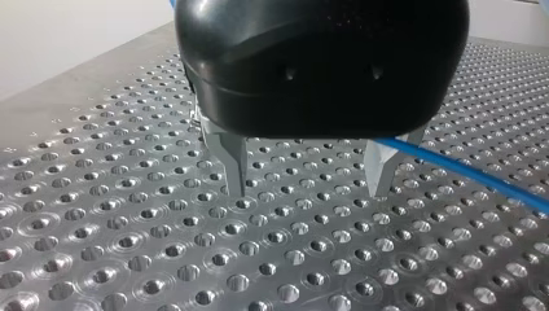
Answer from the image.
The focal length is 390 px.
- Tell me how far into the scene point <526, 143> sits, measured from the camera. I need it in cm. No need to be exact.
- The depth is 30 centimeters.
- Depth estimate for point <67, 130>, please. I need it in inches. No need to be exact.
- I'd estimate 10 inches.
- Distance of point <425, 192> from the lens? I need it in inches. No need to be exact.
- Depth: 9 inches.
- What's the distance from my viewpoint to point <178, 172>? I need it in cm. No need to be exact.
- I'd estimate 22 centimeters.
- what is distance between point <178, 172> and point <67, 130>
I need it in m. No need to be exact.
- 0.08 meters
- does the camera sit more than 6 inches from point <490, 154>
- yes
